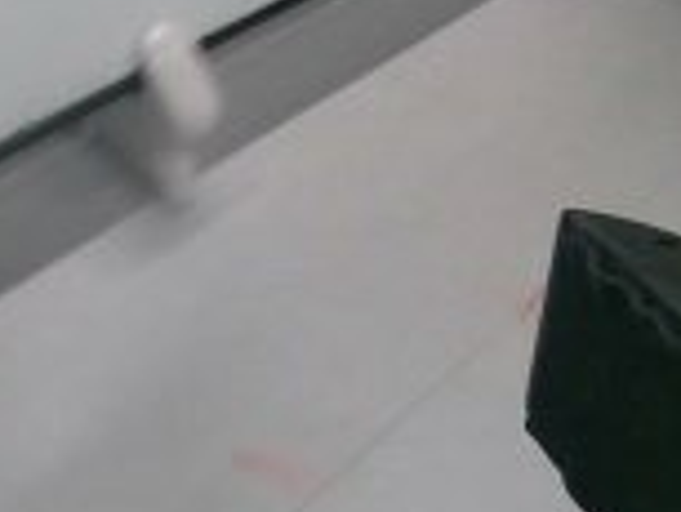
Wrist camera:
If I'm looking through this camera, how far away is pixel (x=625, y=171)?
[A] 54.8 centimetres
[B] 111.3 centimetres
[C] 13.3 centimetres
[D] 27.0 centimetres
[D]
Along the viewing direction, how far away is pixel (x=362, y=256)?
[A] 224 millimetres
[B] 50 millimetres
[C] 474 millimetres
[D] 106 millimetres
[A]
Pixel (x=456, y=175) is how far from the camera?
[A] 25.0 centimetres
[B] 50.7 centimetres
[A]
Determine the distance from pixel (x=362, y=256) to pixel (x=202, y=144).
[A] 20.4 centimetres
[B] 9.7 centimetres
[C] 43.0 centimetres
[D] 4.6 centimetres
[D]
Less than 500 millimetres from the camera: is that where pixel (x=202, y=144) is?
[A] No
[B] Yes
[B]
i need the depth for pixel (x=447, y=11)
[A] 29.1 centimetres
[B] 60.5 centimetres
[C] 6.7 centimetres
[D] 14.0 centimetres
[A]
